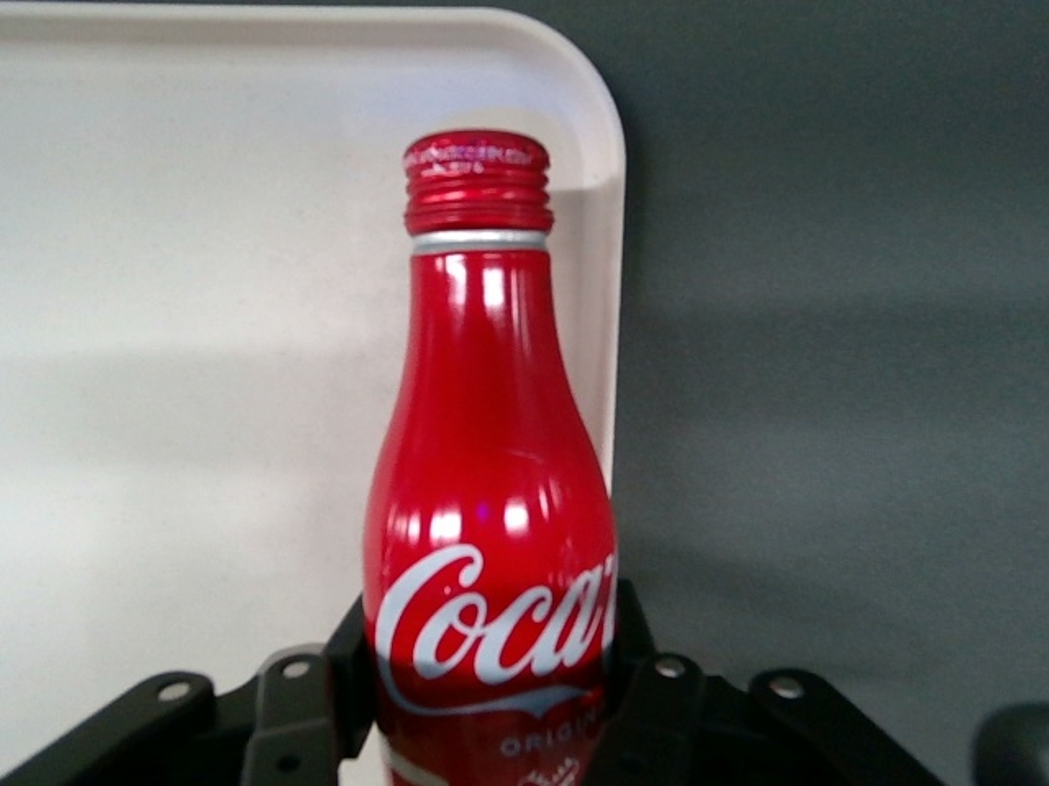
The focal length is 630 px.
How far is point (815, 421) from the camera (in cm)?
17.1
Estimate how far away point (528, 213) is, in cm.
11.0
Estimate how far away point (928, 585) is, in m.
0.177
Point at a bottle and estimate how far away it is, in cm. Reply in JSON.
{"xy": [489, 533], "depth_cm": 10.3}
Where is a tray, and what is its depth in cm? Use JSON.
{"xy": [205, 241], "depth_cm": 16.7}
